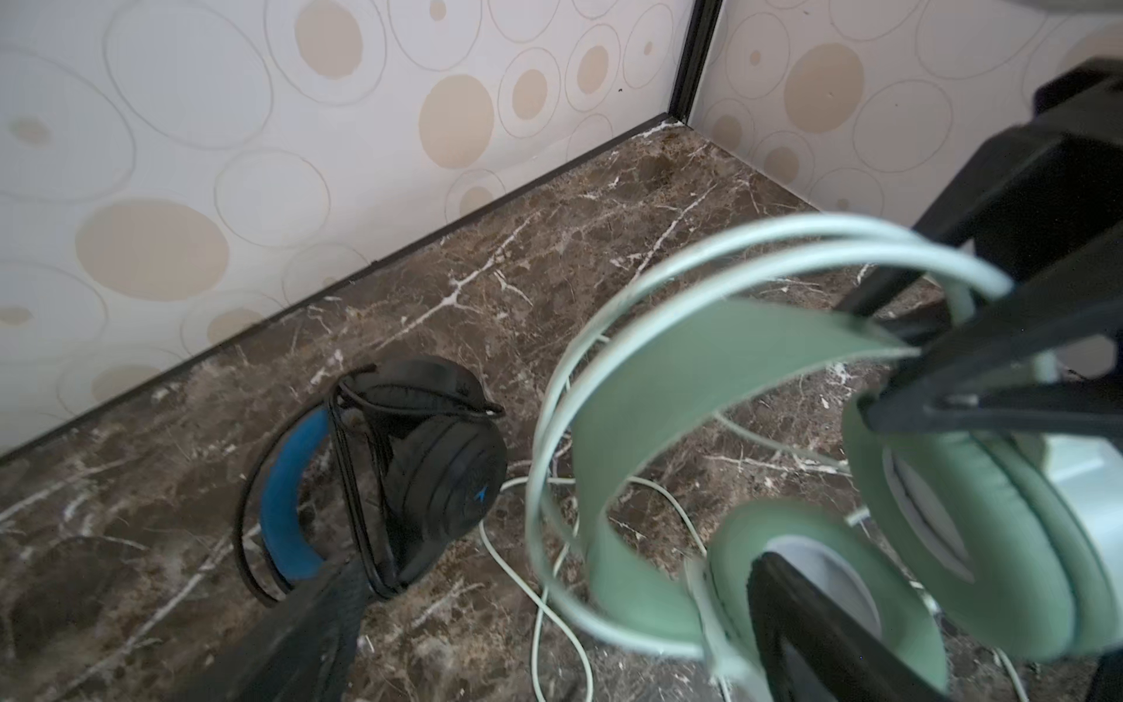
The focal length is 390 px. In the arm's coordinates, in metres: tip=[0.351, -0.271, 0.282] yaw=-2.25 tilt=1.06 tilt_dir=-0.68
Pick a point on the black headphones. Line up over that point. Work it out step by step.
Black headphones: at (403, 415)
Going straight down, the gripper lands at: (551, 619)
Error right in the image ≈ -0.116 m
Error up in the image ≈ 0.125 m
Image right, in the arm's axes = (cos(yaw), sin(yaw)) = (cos(-2.25), sin(-2.25)) = (-0.628, -0.778)
Image up, in the arm's axes = (-sin(yaw), cos(yaw)) = (0.778, -0.628)
Move = error right * image right + error up * image up = -0.116 * (-0.628, -0.778) + 0.125 * (0.778, -0.628) = (0.170, 0.012) m
New position = tip + move = (0.351, -0.271) + (0.170, 0.012) = (0.521, -0.259) m
Distance to move = sqrt(0.170^2 + 0.012^2) = 0.170 m
Lined up already (within 0.02 m)? 0.170 >= 0.02, so no
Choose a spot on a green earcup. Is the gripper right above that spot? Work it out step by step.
Green earcup: at (1019, 583)
Going straight down, the gripper lands at: (551, 619)
Error right in the image ≈ 0.149 m
Error up in the image ≈ 0.000 m
Image right, in the arm's axes = (cos(yaw), sin(yaw)) = (cos(-2.25), sin(-2.25)) = (-0.628, -0.778)
Image up, in the arm's axes = (-sin(yaw), cos(yaw)) = (0.778, -0.628)
Move = error right * image right + error up * image up = 0.149 * (-0.628, -0.778) + 0.000 * (0.778, -0.628) = (-0.094, -0.116) m
New position = tip + move = (0.351, -0.271) + (-0.094, -0.116) = (0.257, -0.387) m
Distance to move = sqrt((-0.094)^2 + (-0.116)^2) = 0.149 m
Lined up (within 0.02 m)? 0.149 >= 0.02, so no
